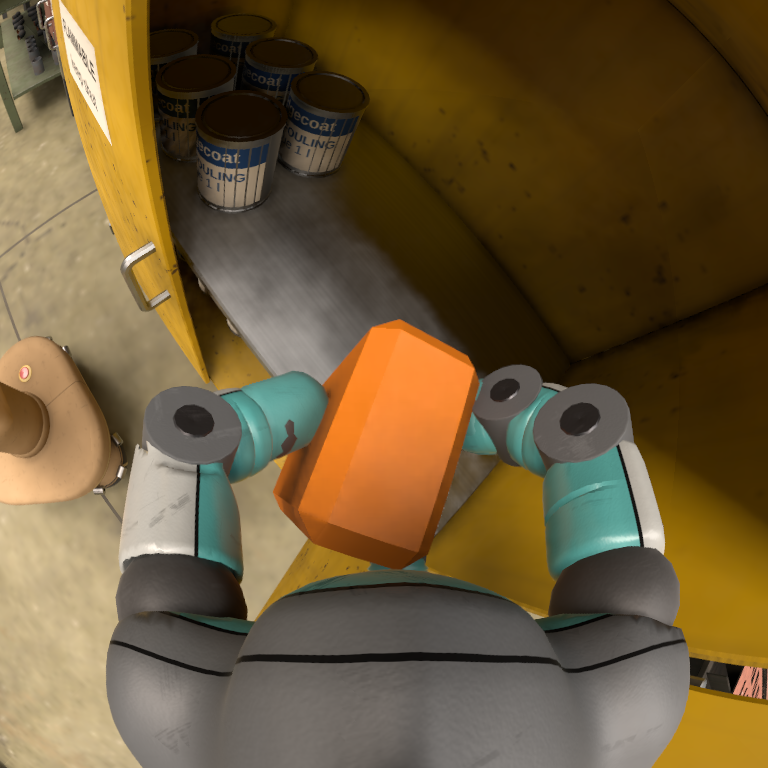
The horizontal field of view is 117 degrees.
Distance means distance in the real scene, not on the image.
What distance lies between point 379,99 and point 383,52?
0.296ft

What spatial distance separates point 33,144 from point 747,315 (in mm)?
2483

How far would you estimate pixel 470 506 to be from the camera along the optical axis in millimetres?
450

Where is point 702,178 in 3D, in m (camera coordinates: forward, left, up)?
(0.273, -0.363, 0.234)

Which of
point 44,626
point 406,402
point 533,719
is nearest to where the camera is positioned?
point 533,719

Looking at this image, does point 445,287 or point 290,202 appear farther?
point 445,287

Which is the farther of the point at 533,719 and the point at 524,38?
the point at 524,38

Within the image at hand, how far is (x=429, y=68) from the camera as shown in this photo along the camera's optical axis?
422 mm

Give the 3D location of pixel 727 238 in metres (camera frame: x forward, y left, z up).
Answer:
(0.288, -0.406, 0.172)

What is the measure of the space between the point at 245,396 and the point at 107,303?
1.366 metres

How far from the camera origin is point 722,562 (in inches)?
5.43

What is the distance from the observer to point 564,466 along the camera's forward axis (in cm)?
6.9

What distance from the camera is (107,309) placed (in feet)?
3.424

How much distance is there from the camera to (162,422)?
0.070m

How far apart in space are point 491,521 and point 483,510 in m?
0.034

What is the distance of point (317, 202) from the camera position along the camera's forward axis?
0.492 meters

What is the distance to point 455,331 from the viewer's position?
0.522 meters

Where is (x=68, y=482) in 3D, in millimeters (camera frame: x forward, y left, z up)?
(692, 798, -249)

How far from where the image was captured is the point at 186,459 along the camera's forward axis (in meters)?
0.067

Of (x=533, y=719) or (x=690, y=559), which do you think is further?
(x=690, y=559)

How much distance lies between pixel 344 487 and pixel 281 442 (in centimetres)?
2.6

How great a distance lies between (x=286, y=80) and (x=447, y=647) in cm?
60.6

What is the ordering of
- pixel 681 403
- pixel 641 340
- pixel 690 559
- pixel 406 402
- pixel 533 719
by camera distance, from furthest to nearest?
1. pixel 641 340
2. pixel 681 403
3. pixel 690 559
4. pixel 406 402
5. pixel 533 719
